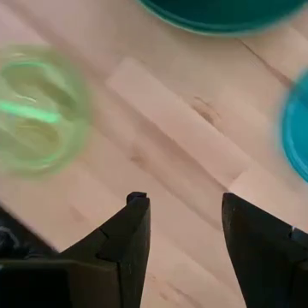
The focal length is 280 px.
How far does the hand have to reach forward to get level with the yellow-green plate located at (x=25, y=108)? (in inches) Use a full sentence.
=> The forward distance from the fingertips along the gripper's pointing direction to the yellow-green plate located at (x=25, y=108) is 9.6 in.
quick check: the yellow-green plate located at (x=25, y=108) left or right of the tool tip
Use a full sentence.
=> Compared with the jaws, the yellow-green plate located at (x=25, y=108) is off to the left.
